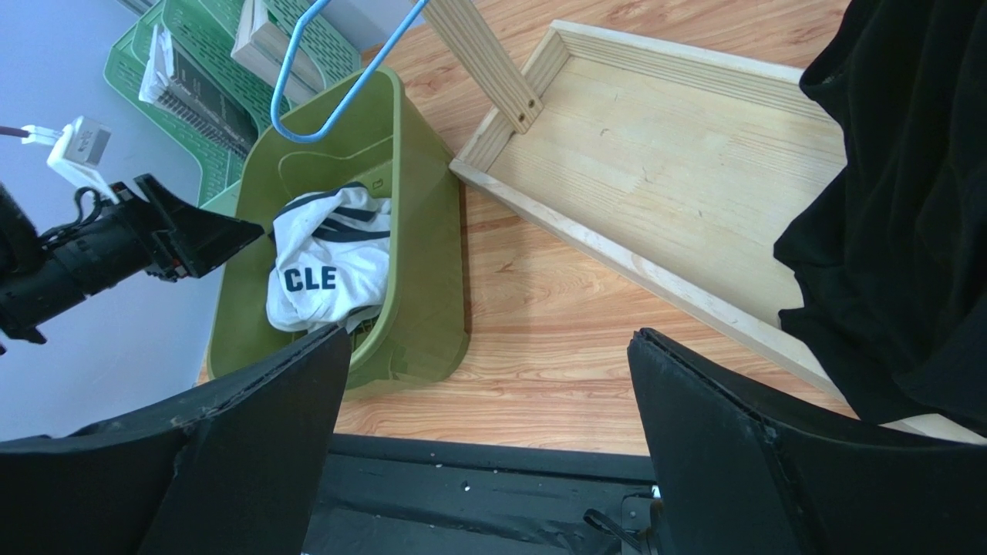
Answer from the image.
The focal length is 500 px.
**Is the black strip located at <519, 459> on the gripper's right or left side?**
Right.

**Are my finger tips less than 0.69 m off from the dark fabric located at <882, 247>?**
Yes.

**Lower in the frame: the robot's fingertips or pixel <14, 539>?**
Pixel <14, 539>.

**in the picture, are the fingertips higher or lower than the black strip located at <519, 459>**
Higher.

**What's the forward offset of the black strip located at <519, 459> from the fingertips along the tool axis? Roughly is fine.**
Approximately 0.10 m.

